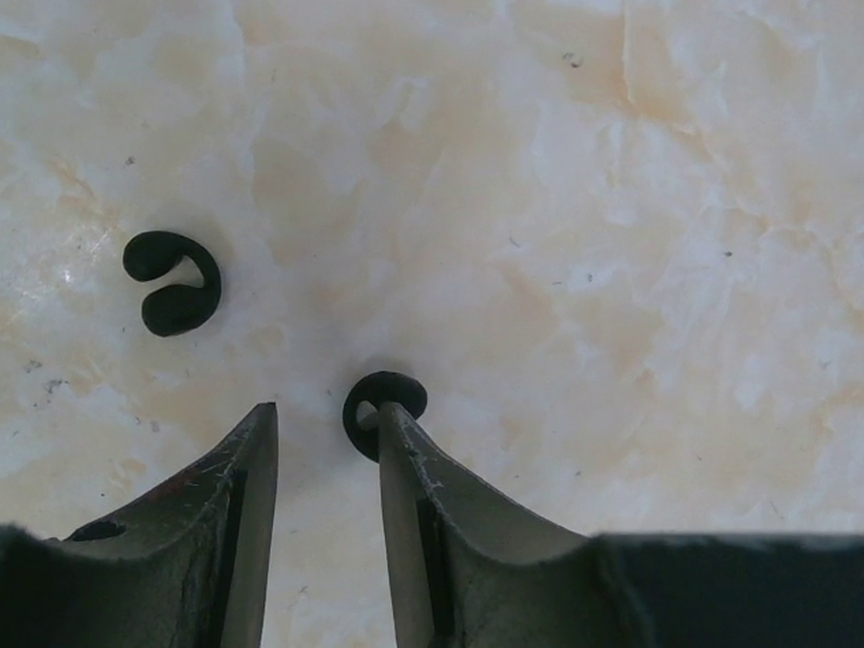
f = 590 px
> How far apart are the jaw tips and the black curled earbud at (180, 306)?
4.6 centimetres
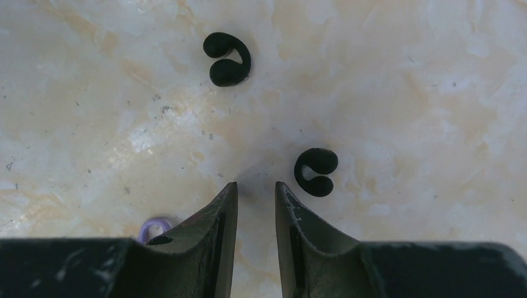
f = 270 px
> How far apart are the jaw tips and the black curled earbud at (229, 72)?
6.2 centimetres
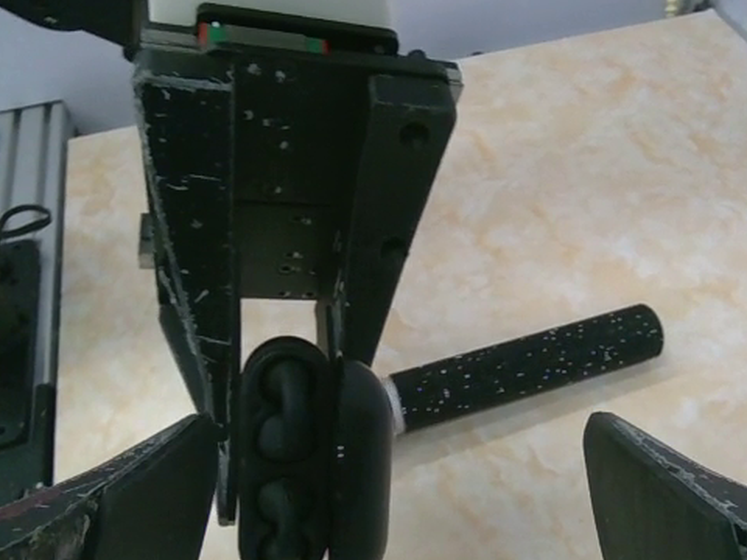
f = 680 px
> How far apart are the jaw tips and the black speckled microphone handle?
30.5 centimetres
